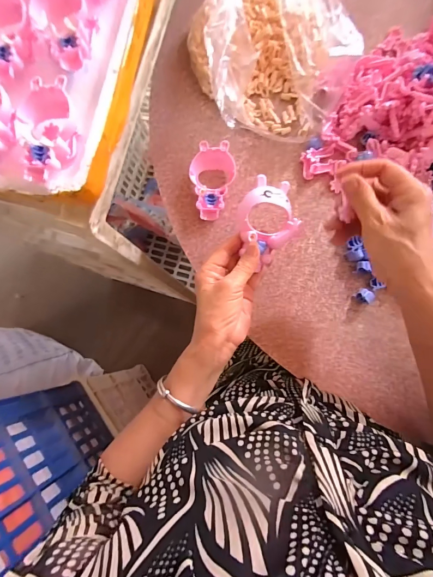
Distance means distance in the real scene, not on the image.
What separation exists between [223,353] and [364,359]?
0.591 feet

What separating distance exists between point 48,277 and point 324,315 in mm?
1222

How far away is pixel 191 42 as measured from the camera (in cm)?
44.2

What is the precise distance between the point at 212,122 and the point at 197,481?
44.9 cm

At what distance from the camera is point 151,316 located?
1.186 meters

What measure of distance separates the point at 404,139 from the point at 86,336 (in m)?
1.229

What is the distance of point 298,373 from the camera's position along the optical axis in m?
0.377

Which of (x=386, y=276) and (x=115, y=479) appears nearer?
(x=386, y=276)

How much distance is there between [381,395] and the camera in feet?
1.201

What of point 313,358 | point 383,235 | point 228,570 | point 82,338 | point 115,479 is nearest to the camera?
point 228,570

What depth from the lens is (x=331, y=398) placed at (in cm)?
33.8

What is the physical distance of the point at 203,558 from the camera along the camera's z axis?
172 mm

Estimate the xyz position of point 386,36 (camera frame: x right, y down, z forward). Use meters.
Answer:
(0.241, -0.359, 0.435)

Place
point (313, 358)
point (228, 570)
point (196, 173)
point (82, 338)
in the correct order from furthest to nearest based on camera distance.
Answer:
1. point (82, 338)
2. point (196, 173)
3. point (313, 358)
4. point (228, 570)

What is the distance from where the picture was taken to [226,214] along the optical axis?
16.65 inches

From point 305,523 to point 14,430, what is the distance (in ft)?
1.718

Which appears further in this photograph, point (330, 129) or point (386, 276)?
point (330, 129)

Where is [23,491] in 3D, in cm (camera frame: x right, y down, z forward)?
(-28.8, 30.3, 45.7)

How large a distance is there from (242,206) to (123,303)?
989 millimetres

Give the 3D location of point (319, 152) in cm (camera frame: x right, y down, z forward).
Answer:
(14.1, -18.5, 41.7)

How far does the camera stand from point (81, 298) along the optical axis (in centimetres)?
126.8

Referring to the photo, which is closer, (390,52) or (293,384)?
(293,384)

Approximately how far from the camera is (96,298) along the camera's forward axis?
4.110 ft
